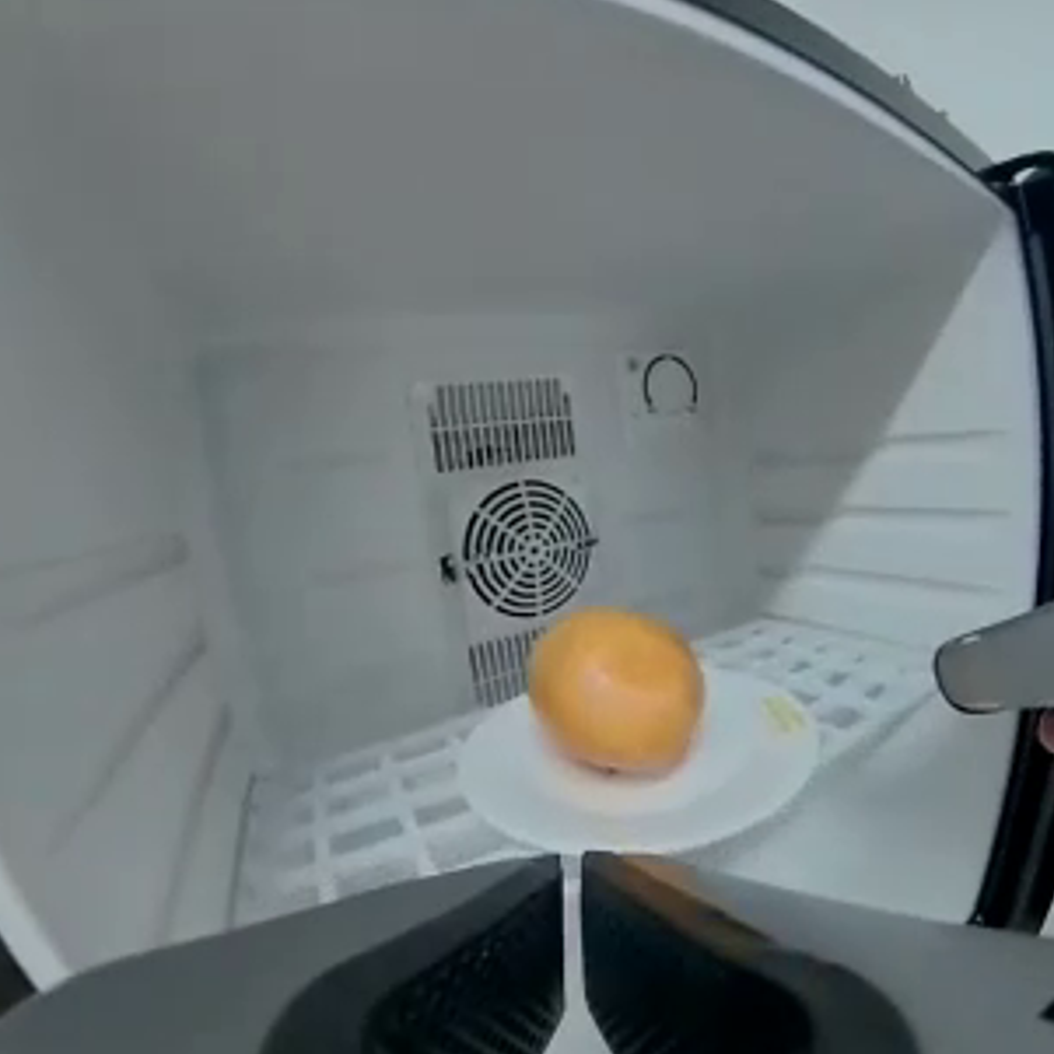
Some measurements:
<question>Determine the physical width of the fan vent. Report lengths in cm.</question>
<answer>7.6</answer>
